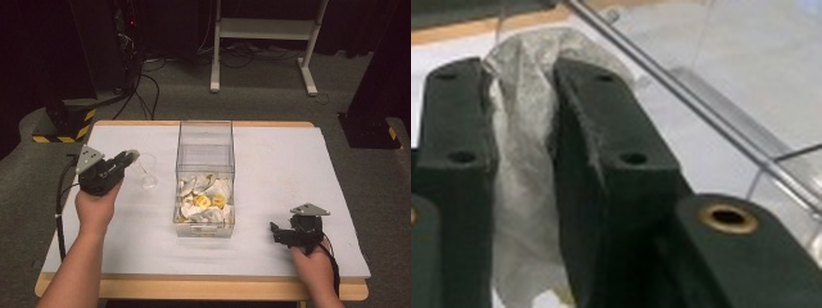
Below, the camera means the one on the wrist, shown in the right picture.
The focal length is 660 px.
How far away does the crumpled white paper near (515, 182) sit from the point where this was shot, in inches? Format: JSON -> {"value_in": 3.7}
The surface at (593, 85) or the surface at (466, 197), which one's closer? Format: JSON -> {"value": "surface at (466, 197)"}
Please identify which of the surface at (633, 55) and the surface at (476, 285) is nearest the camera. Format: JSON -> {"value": "surface at (476, 285)"}
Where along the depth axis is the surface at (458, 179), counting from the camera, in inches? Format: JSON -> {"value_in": 3.0}
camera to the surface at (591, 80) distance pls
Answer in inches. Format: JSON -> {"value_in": 3.9}
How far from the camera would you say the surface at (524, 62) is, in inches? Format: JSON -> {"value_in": 4.2}
